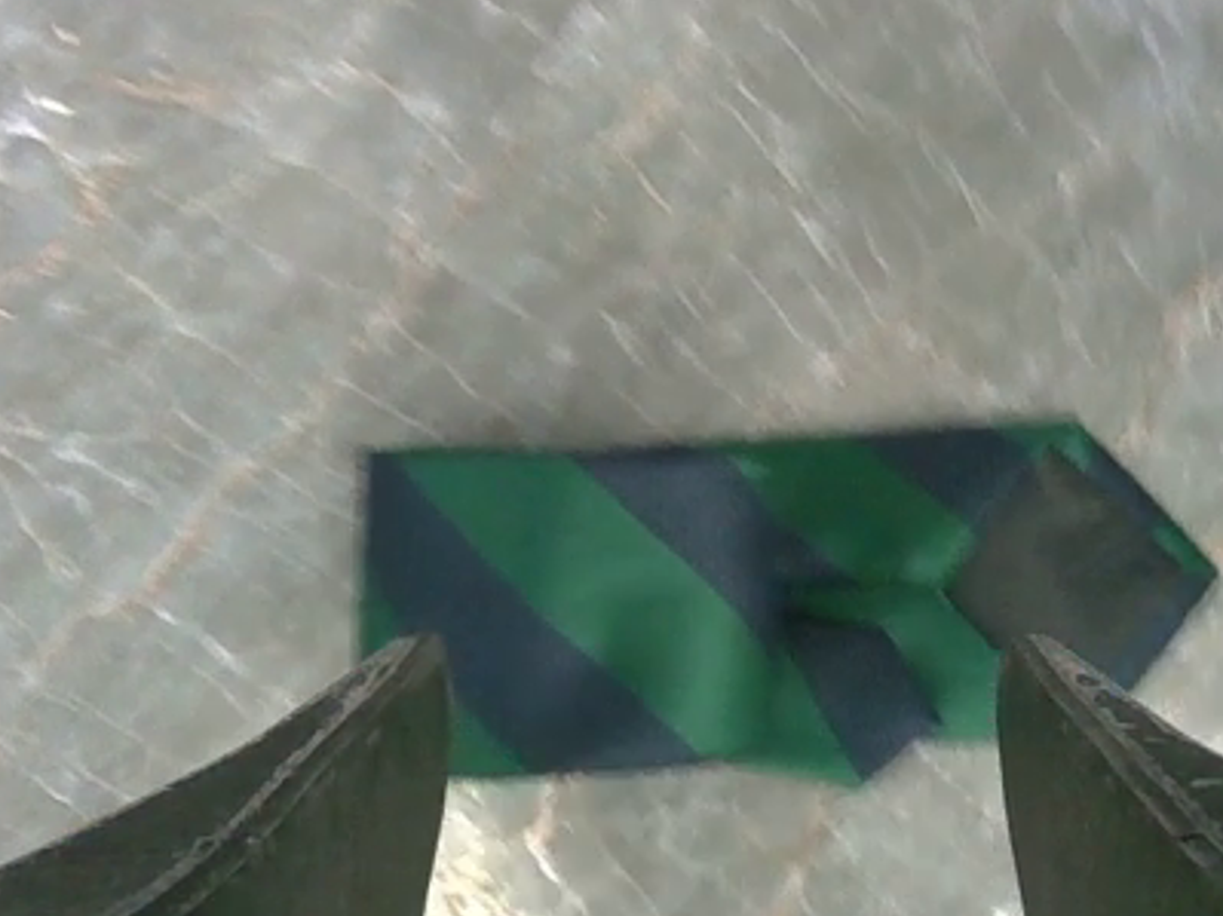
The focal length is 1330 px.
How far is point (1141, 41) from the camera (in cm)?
29.9
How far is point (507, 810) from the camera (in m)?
0.28
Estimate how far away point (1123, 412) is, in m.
0.29
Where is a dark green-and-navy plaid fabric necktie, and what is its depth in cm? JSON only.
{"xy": [749, 601], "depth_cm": 23.3}
